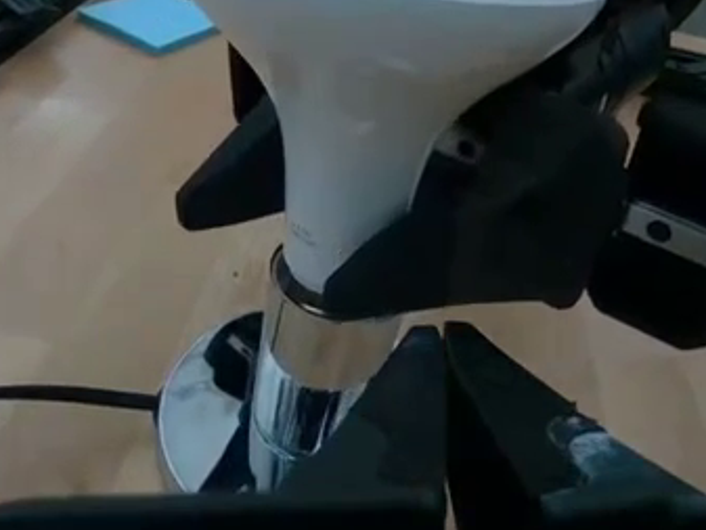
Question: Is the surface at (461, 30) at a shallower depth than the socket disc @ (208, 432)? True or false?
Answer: True.

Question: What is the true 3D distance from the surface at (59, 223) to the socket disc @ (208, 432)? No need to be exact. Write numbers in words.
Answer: One hundred forty-four millimetres.

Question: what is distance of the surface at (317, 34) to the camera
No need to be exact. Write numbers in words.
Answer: One hundred four millimetres.

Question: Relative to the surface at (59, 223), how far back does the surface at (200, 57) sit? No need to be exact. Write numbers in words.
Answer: One hundred forty-two millimetres.

